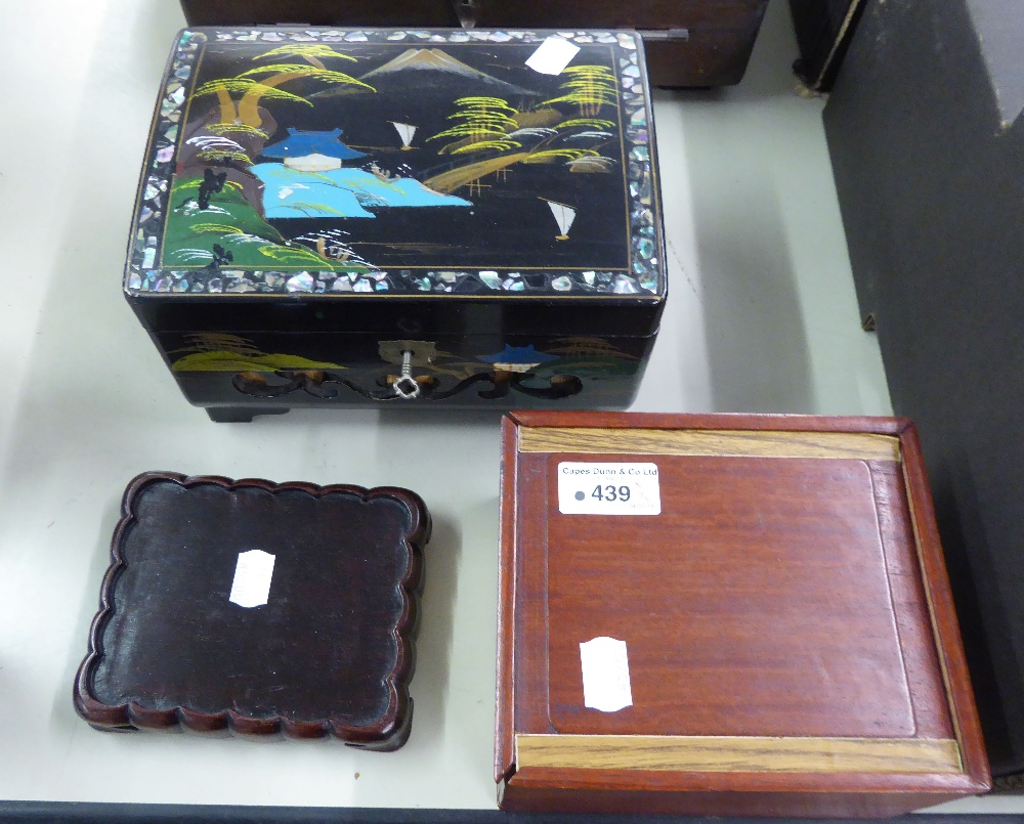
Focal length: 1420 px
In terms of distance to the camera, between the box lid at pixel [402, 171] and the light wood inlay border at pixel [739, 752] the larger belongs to the box lid.
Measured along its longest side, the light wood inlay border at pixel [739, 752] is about 16.9 cm.
